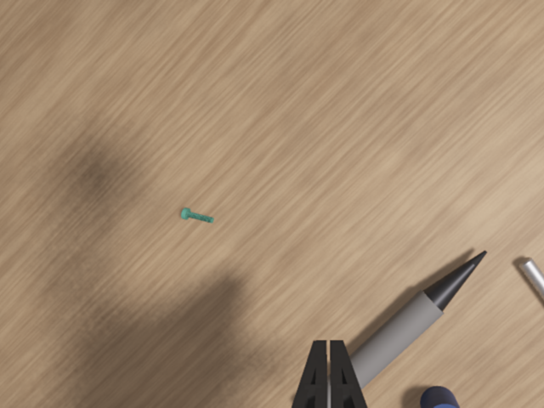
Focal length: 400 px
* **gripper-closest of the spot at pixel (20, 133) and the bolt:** the bolt
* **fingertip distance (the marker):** 10.4 cm
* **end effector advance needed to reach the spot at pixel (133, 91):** 17.4 cm
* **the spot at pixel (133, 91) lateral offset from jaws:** left: 12.5 cm
